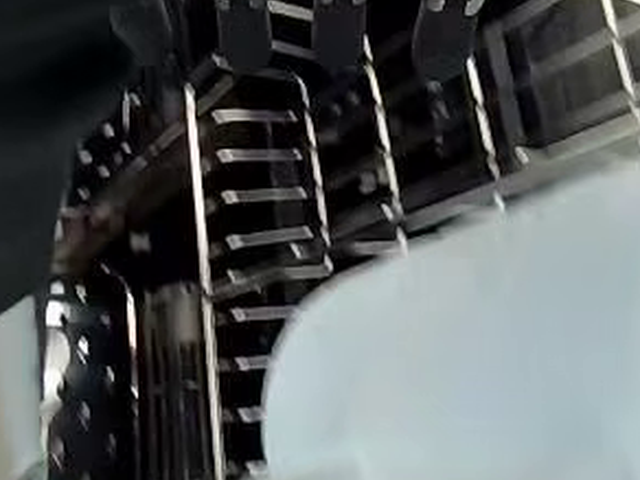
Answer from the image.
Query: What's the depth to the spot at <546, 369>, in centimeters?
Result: About 10.3 cm from the camera.
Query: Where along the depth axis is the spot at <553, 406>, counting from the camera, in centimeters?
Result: Depth: 10.1 cm.
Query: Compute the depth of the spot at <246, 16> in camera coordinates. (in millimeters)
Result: About 158 mm from the camera.
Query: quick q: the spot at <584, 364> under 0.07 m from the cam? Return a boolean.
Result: False
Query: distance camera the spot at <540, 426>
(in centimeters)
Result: That's 10.1 cm.
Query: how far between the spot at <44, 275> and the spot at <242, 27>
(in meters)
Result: The distance is about 0.102 m.
